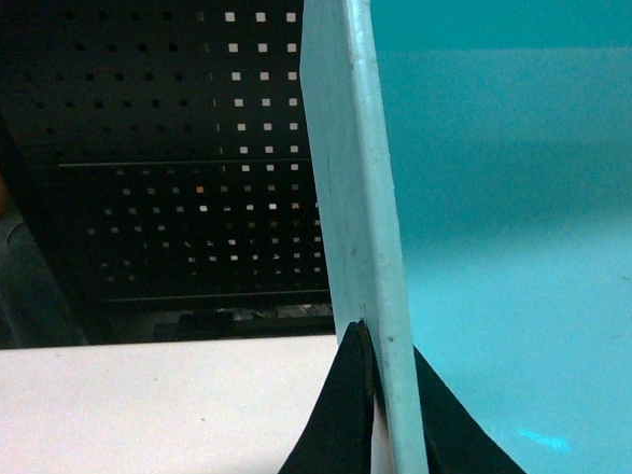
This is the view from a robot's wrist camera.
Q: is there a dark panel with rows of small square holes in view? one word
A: Yes
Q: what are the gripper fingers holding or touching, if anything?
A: The fingers are at the edge of a teal wall or panel and look to be straddling it.
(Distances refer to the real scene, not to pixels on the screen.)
Q: Find the distance between point (x=110, y=178) and point (x=451, y=74).
A: It comes to 57.4 cm.
Q: Find the real distance, not the image one, between the black perforated panel at (x=195, y=136) and point (x=155, y=8).
A: The distance is about 15.8 cm.
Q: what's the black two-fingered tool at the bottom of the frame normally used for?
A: It's a gripper, used for grasping and moving objects.
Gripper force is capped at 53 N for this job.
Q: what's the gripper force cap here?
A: The gripper force is capped at 53 N.
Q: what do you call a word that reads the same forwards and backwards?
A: A palindrome
Q: Measure how much further back the black perforated panel at (x=195, y=136) is relative to point (x=96, y=384).
A: The black perforated panel at (x=195, y=136) sits 20.9 cm further back.
Q: Farther one, point (x=451, y=74) or point (x=393, y=294)?
A: Point (x=451, y=74) is farther.
